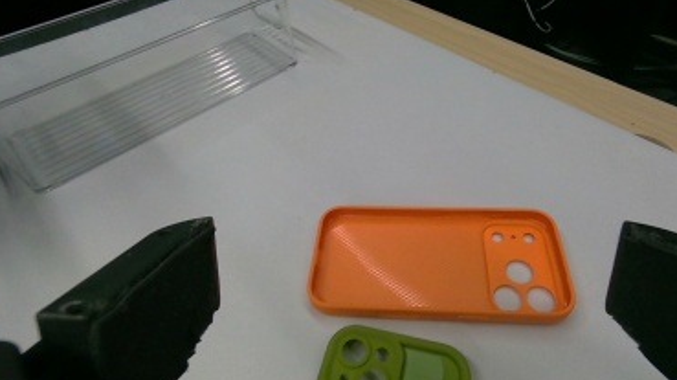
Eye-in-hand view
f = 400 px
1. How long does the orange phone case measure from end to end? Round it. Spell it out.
fifteen centimetres
